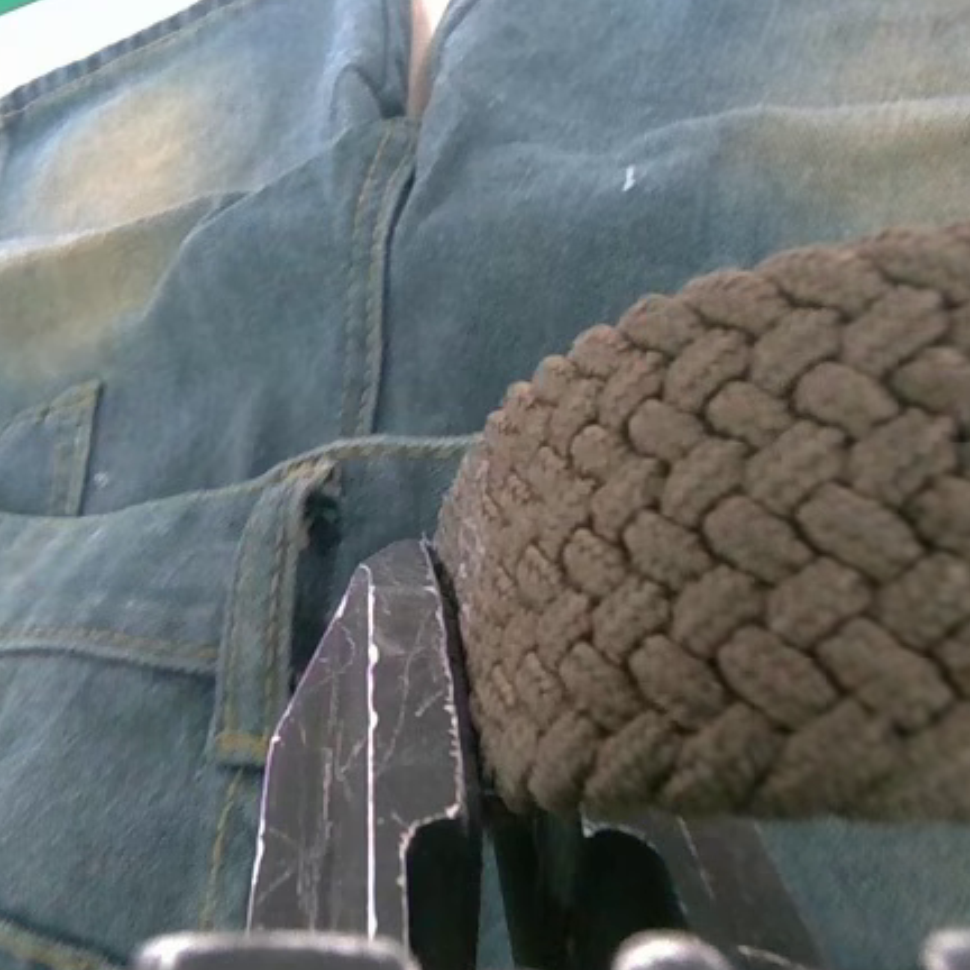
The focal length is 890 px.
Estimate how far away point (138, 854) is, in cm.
15.6
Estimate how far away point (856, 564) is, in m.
0.05
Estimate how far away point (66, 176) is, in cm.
31.9
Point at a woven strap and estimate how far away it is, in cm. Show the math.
Pixel: (778, 544)
Edges: (775, 257), (775, 816)
Size in the image = 816 - 257 = 559 px
Actual size ≈ 3.6 cm
Depth = focal length × actual size / size in the image = 890 × 3.6 / 559 = 5.7 cm
